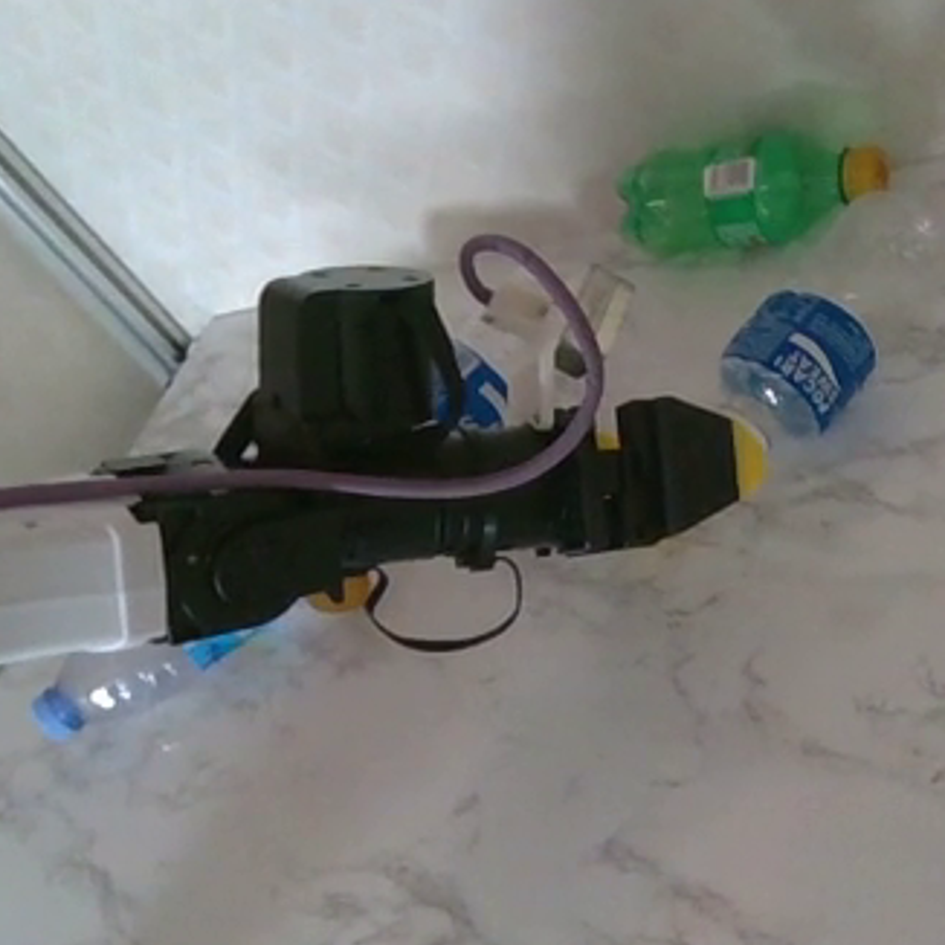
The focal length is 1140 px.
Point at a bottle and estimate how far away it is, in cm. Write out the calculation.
Location: (755, 192)
Edge pixels: (624, 217), (888, 164)
Apparent span = sqrt((888 - 624)^2 + (217 - 164)^2) = 269 px
Real span ≈ 15.9 cm
Depth = focal length * real span / apparent span = 1140 * 15.9 / 269 = 67.4 cm
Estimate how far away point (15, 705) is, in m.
0.809
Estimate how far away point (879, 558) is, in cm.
52.0
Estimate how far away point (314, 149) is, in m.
0.802
